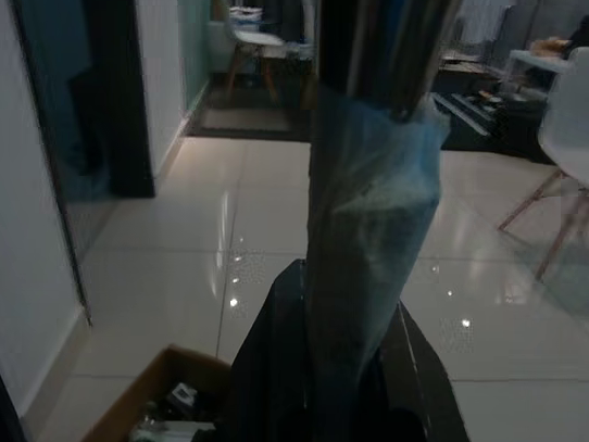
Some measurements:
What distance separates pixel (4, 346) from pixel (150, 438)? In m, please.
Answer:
0.295 metres.
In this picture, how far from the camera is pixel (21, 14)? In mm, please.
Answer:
768 millimetres.
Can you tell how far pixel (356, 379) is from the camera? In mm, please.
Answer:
69 millimetres.
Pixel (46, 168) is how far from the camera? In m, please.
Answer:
0.873 metres.
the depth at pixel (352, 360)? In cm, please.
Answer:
6.7 centimetres.
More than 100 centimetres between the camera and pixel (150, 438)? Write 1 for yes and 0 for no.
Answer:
0
